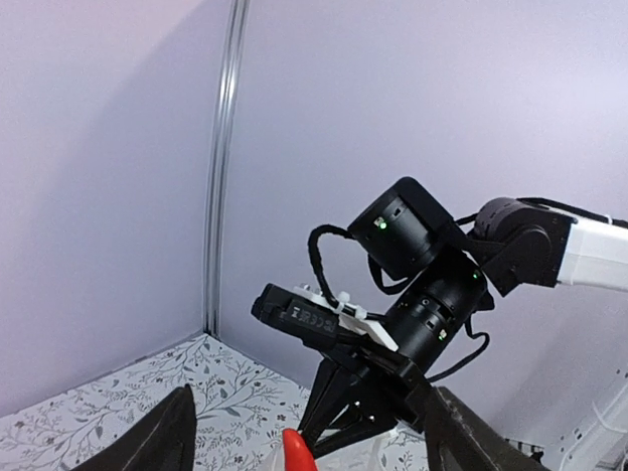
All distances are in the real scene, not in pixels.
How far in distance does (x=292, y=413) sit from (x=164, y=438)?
584 mm

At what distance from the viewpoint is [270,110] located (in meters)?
0.676

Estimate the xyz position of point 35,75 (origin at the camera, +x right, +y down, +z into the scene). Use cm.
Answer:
(-42.0, -24.1, 36.1)

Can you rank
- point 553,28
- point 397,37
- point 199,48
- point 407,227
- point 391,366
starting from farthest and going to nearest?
point 199,48 > point 397,37 > point 553,28 > point 407,227 > point 391,366

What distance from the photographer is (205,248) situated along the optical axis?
0.790 m

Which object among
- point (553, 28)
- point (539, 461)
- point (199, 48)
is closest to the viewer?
point (539, 461)

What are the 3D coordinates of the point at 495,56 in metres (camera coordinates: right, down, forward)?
(0.296, -0.289, 0.452)

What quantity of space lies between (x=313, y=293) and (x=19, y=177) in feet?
1.629

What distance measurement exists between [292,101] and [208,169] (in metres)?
0.248

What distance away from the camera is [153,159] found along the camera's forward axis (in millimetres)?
607

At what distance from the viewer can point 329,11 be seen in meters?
0.576

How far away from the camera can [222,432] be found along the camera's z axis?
50.6 centimetres

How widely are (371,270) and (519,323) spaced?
1.278ft

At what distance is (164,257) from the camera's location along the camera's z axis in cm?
68.7

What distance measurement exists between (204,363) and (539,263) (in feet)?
2.188

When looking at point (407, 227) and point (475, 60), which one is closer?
point (407, 227)

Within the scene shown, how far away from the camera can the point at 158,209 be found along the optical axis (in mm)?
647

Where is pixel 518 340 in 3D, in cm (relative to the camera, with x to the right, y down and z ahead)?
(35.4, 18.2, 50.2)

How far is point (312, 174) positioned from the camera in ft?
2.138

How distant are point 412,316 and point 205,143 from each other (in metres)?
0.622

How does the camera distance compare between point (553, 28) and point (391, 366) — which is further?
point (553, 28)

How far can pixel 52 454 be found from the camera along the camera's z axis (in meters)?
0.350

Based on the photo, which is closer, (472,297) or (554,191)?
(472,297)
